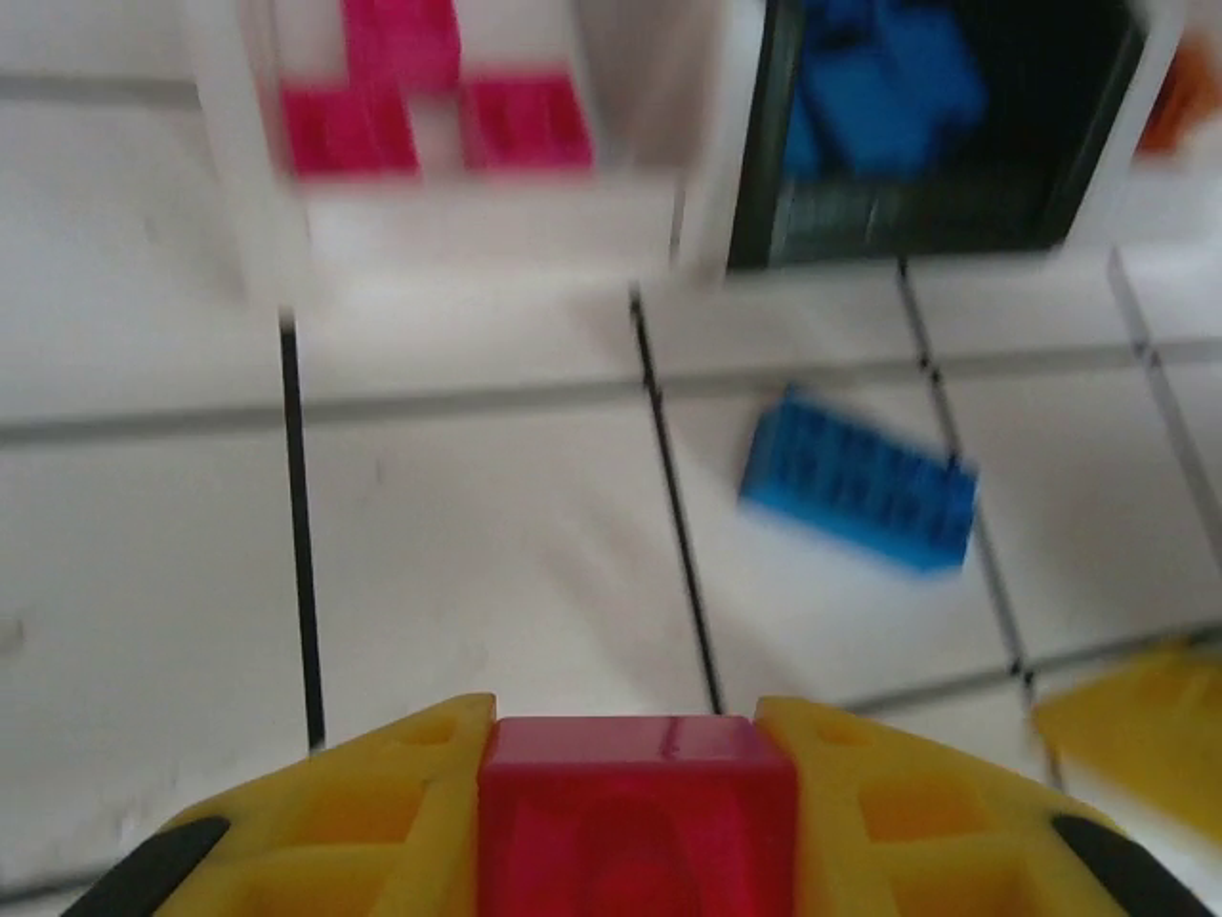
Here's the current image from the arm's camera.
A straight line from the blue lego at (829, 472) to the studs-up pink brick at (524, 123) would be 13 cm long.
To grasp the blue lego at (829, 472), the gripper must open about 3 cm.
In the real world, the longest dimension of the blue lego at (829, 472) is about 7 cm.
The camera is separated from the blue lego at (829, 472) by 21 cm.
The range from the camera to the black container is 23 cm.
